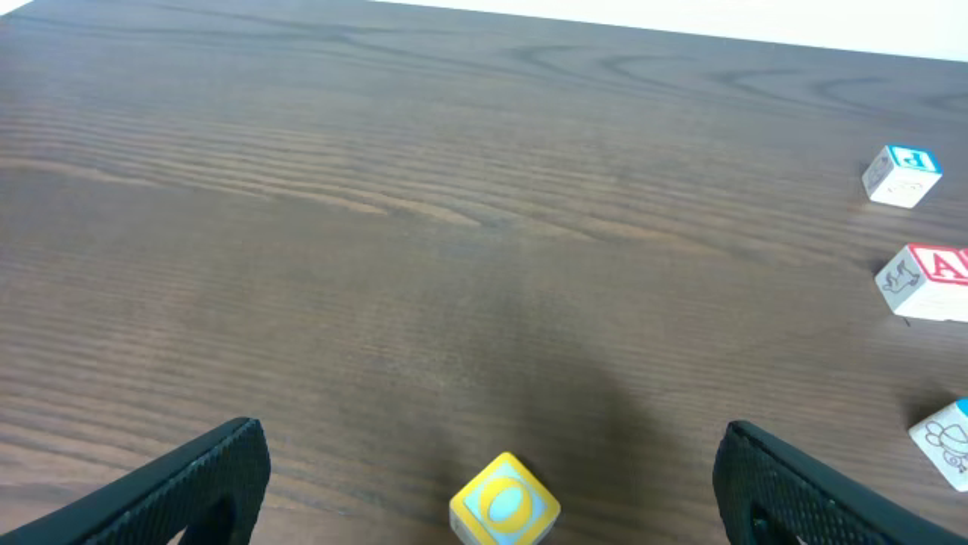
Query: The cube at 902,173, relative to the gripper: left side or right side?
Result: right
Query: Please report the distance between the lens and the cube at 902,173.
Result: about 33.6 centimetres
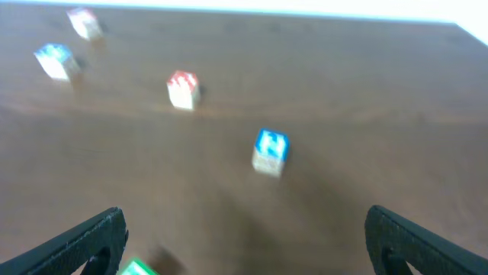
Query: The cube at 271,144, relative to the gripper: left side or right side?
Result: right
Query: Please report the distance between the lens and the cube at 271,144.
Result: about 25.3 centimetres
